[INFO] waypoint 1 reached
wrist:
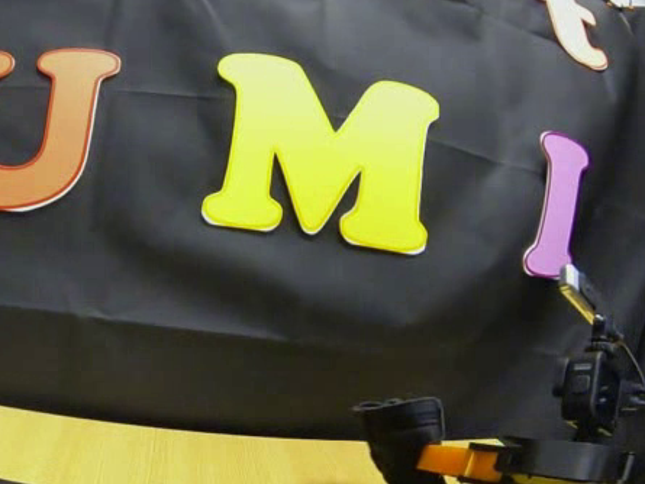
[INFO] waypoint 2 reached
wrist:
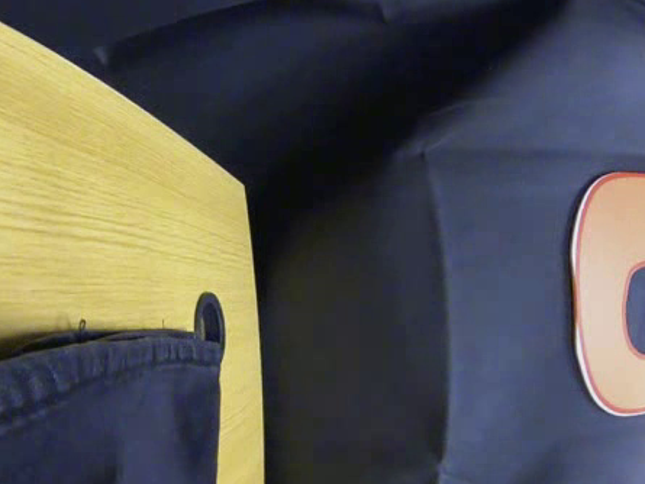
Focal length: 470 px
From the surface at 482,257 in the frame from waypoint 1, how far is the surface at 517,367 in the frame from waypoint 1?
253 millimeters

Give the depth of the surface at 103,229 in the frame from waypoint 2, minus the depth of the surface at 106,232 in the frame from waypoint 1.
-367 millimeters

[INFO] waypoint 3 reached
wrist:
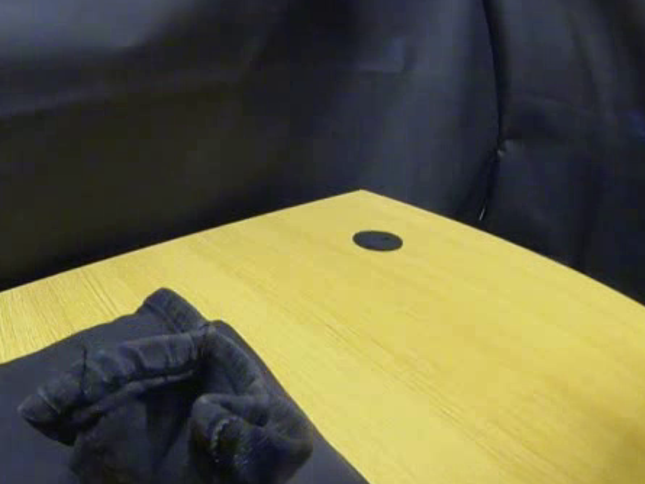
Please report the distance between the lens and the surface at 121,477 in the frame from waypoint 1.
440 millimeters

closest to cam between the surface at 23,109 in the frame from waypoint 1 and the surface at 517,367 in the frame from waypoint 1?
the surface at 23,109 in the frame from waypoint 1

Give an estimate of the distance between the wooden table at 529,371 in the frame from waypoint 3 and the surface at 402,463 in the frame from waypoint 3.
141 millimeters

